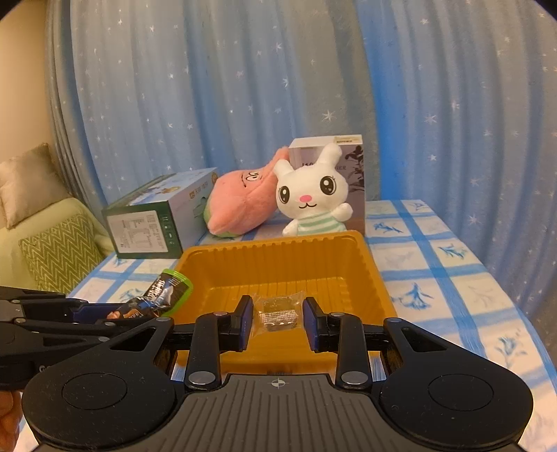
Is it the spot at (316,183) or the spot at (430,182) that's closer to the camera? spot at (316,183)
I'd like the distance from the camera to the spot at (232,295). Answer in centimeters. No need to be exact. Number only. 39
is the spot at (180,82) further away than 40 centimeters from cam
Answer yes or no. Yes.
What is the distance between the camera and the spot at (451,175), in centimeters? No need to be exact. Number only. 54
